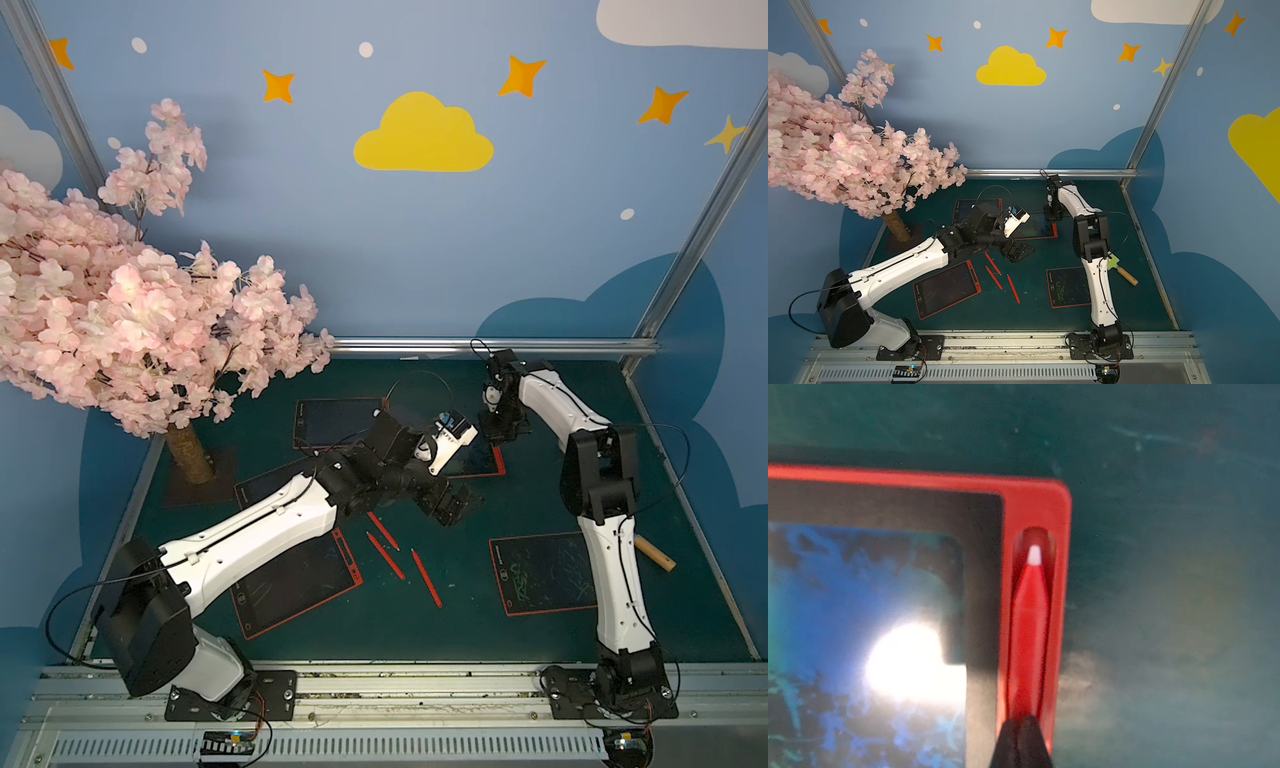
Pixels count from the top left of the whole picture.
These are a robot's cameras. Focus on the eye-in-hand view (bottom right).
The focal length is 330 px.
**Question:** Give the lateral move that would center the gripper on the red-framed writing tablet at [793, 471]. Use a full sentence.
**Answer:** Seen from the wrist camera, the red-framed writing tablet at [793, 471] is offset from the fingertips by 4.9 centimeters to the left.

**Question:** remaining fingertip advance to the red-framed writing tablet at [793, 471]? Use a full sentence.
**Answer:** Looking down the gripper's axis, the fingertips are behind the red-framed writing tablet at [793, 471] by 1.1 centimeters.

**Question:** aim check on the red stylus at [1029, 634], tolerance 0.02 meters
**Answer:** No

